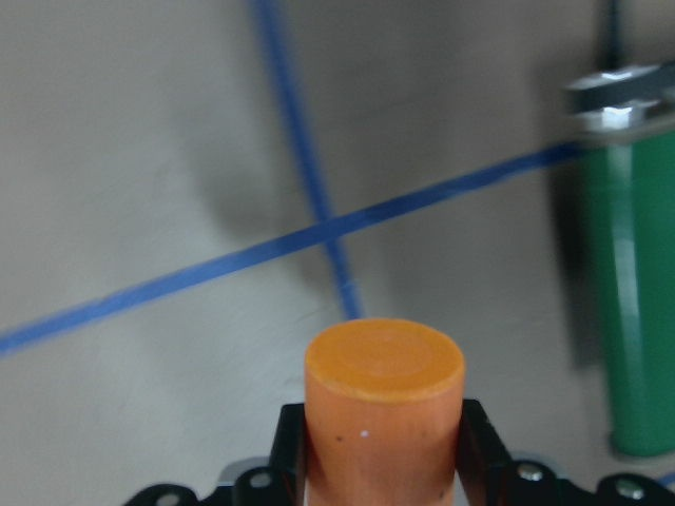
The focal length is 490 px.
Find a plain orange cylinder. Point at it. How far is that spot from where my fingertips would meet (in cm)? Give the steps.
Where the fingertips would meet: at (378, 430), depth ≈ 16.0 cm
Plain orange cylinder: at (383, 378), depth ≈ 13.1 cm
Forward = object depth − fingertip depth = 13.1 − 16.0 = -2.9 cm
Right of the fingertips ≈ -0.1 cm
Down from the fingertips ≈ -2.4 cm
Distance = √(forward² + right² + down²) = √((-2.9)² + (-0.1)² + (-2.4)²) = 3.8 cm
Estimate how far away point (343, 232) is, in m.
0.257
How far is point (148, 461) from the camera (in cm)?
27.5
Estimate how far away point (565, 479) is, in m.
0.107
